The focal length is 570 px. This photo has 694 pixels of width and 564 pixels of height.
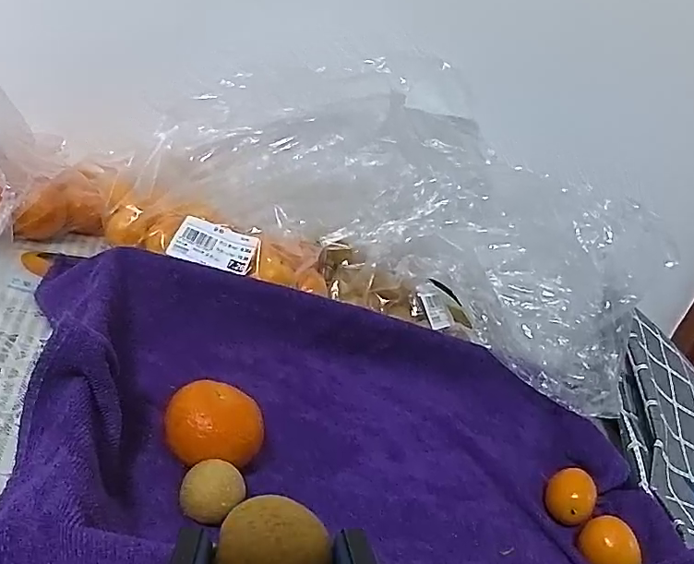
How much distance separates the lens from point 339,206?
0.458 meters

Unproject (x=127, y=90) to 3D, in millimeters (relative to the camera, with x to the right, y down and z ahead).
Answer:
(-170, -163, 421)

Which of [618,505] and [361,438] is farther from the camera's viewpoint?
[618,505]

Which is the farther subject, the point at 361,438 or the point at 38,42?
the point at 38,42

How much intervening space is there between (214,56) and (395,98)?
0.157 m

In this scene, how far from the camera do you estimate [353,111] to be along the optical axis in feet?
1.526

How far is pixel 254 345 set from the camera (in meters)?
0.326

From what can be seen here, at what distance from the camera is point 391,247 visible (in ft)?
1.478

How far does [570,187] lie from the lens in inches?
15.33

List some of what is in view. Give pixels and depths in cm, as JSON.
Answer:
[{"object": "purple towel", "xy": [373, 406], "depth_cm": 32.6}, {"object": "small brown fruit", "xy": [213, 491], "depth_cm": 18.5}, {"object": "round brown-green fruit", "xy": [273, 558], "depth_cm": 10.2}]

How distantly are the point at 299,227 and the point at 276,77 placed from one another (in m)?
0.128

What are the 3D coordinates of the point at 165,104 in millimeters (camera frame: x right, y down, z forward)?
(-139, -148, 427)

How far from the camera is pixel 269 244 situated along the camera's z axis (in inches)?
15.95

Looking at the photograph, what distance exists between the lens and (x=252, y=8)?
0.421 m

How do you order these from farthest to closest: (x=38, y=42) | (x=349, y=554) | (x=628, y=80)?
1. (x=628, y=80)
2. (x=38, y=42)
3. (x=349, y=554)

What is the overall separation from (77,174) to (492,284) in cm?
33.2

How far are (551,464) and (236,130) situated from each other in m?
0.340

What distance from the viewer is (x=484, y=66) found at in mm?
491
